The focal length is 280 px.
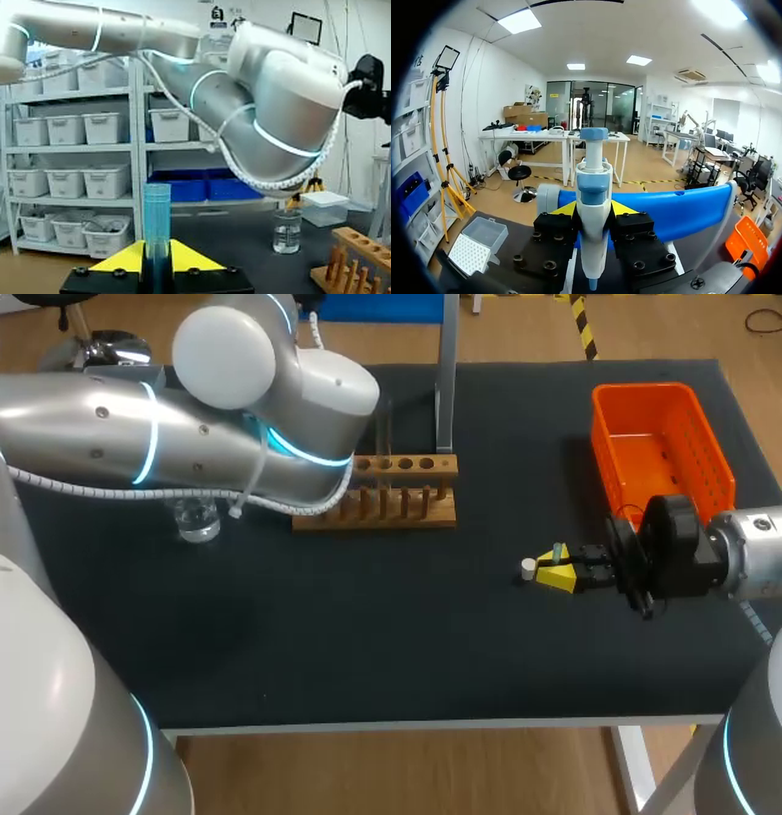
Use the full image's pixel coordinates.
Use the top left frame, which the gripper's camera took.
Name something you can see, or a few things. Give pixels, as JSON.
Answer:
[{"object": "thin clear test tube", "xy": [157, 217]}]

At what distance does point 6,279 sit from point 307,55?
2.214 metres

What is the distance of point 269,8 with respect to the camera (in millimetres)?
2498

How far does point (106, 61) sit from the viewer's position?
6.418 feet

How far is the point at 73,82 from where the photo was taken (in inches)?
77.88

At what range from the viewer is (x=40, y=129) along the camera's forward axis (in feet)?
6.493

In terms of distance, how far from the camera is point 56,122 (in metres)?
1.976

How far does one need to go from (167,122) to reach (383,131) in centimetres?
242.7

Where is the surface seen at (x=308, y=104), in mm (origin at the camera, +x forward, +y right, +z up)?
(316, 140, 51)

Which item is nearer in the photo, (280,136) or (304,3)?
(280,136)

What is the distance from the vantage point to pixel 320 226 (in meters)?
0.667

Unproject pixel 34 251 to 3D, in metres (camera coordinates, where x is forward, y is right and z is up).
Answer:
(2.057, -1.416, -0.959)

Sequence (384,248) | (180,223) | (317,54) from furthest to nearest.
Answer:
1. (180,223)
2. (317,54)
3. (384,248)

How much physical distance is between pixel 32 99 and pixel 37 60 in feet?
1.713

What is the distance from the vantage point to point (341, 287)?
13.45 inches

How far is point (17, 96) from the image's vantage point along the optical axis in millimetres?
1922

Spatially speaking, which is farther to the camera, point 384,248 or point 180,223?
point 180,223

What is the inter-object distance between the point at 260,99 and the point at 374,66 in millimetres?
244
